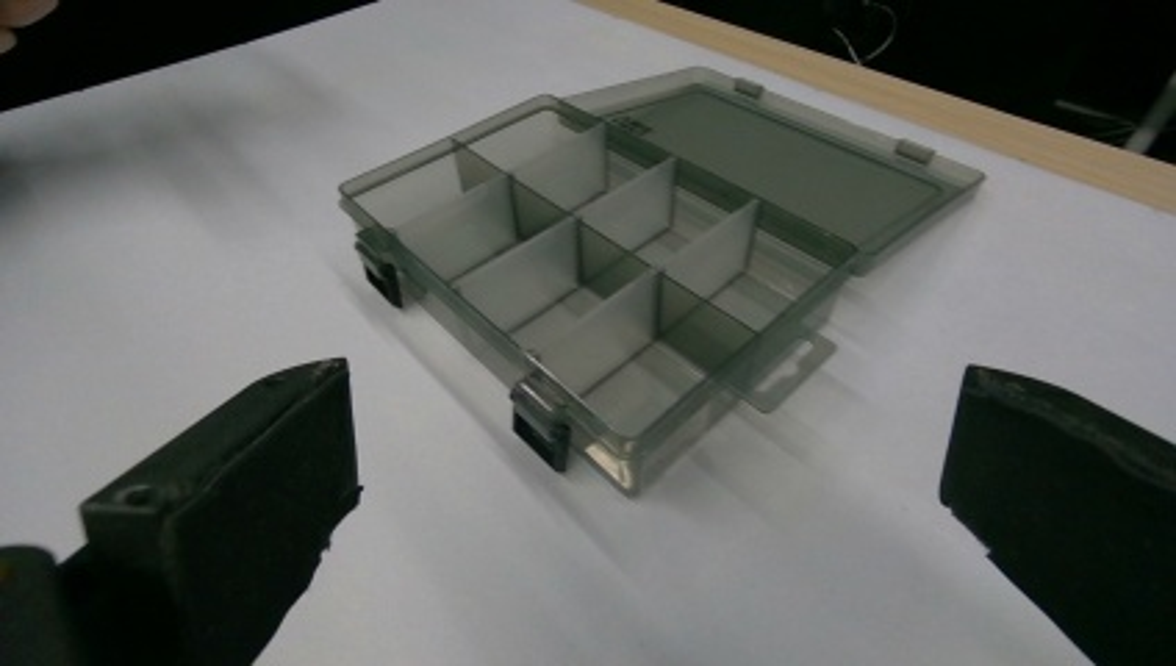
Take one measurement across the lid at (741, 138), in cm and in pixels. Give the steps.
Physical size ~ 19.5 cm
Endpoints: (622, 83), (919, 221)
Size in the image = sqrt((919 - 622)**2 + (221 - 83)**2) = 327 px
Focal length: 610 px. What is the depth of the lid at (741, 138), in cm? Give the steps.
Distance = focal length * physical size / size in the image = 610 * 19.5 / 327 = 36.4 cm
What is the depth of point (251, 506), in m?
0.07
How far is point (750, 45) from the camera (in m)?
0.52
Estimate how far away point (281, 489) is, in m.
0.07
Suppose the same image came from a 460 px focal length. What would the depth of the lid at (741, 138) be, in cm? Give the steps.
Distance = focal length * physical size / size in the image = 460 * 19.5 / 327 = 27.4 cm
